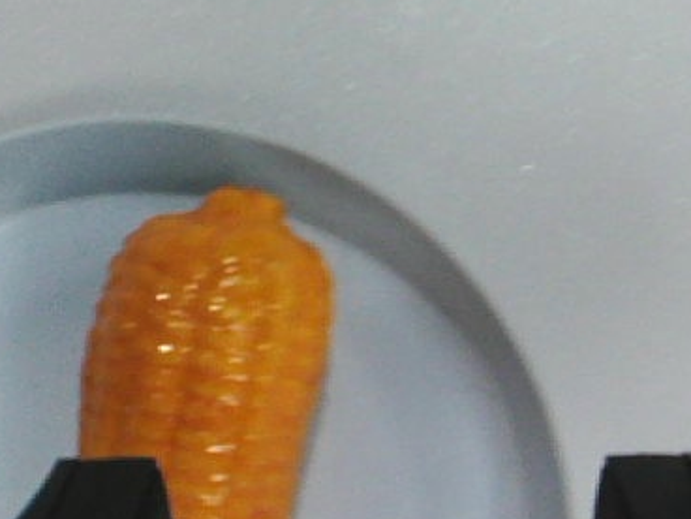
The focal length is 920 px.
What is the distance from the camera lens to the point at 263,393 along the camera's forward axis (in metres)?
0.171

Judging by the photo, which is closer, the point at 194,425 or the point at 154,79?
the point at 194,425

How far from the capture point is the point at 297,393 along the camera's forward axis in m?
0.176

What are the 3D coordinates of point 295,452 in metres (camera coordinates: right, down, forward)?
(-0.010, 0.038, 0.182)

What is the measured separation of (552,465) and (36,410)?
0.116 metres

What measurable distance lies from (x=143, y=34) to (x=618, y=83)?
10.8cm

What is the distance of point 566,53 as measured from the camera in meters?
0.208

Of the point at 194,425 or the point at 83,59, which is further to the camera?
the point at 83,59

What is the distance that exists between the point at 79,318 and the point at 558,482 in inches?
4.45

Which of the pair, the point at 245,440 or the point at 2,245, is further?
the point at 2,245

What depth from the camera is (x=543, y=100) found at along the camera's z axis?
0.208m

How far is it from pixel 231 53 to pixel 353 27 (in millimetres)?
28

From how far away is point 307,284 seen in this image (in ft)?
0.581

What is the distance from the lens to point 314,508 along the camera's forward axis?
20.5cm

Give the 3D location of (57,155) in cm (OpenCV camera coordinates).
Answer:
(-6.2, -2.2, 20.1)

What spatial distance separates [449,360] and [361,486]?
34 mm

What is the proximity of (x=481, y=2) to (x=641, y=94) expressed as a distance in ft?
0.135

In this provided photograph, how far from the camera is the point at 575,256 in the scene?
206 mm

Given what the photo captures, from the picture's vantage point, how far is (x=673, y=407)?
0.668 ft

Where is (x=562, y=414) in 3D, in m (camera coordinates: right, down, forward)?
(0.048, 0.034, 0.205)

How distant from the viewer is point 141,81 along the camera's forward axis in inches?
8.37
